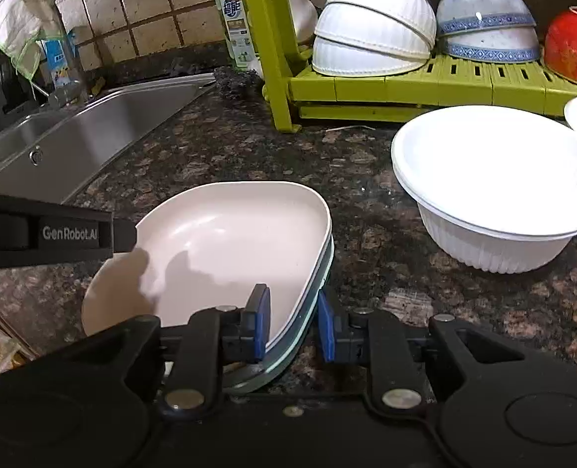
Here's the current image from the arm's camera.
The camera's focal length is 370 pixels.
- Please tell me the depth of the white bowl at x=500, y=185 as seen from the camera. Roughly is fine. Write numbers in words.
- eight inches
- I'm wondering how far the surface at x=387, y=161 is from the surface at x=447, y=149. Roughly is fine. Write numbers in words.
- three inches
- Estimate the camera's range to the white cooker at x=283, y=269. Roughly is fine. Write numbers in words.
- white cooker not found
